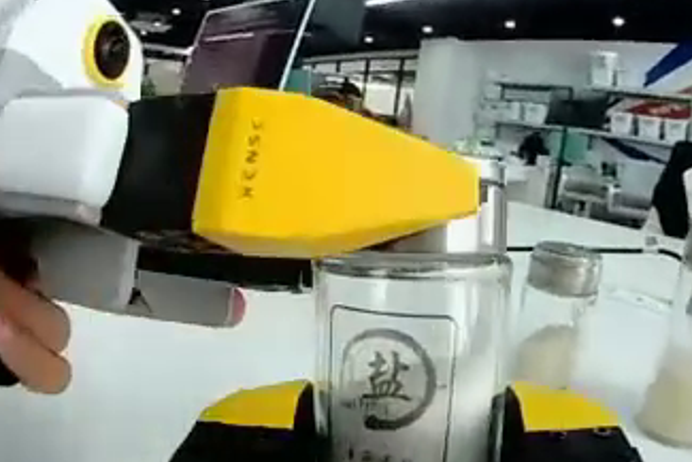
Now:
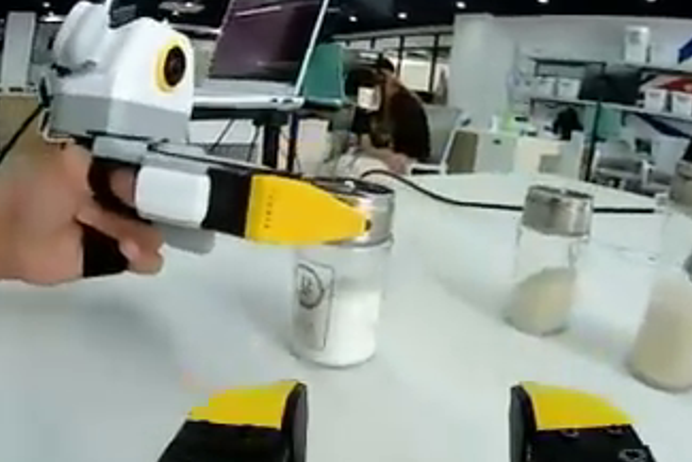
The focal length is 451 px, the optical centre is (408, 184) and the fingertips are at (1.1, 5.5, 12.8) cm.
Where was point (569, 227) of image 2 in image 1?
[576, 287]
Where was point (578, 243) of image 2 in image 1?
[584, 303]
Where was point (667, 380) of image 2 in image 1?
[678, 436]
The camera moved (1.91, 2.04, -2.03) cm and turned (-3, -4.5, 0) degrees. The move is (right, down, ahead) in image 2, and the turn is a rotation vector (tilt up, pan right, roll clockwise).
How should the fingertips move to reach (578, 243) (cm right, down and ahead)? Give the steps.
In image 1: (584, 303)
Lens distortion: too large to triangulate
Depth: about 25.7 cm
Right of the camera: about 10.3 cm
Down from the camera: about 3.6 cm
From the fingertips = (right, down, depth) - fingertips = (10.3, 3.6, 25.7) - (1.1, 5.5, 12.8) = (9.2, -1.9, 12.9) cm
Is that point where the fingertips would close? no
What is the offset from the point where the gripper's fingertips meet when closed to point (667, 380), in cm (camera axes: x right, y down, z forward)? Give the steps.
In image 1: (678, 436)
Lens distortion: too large to triangulate
Depth: about 20.0 cm
Right of the camera: about 14.2 cm
Down from the camera: about 10.8 cm
From the fingertips = (right, down, depth) - fingertips = (14.2, 10.8, 20.0) - (1.1, 5.5, 12.8) = (13.1, 5.3, 7.2) cm
Is that point where the fingertips would close? no
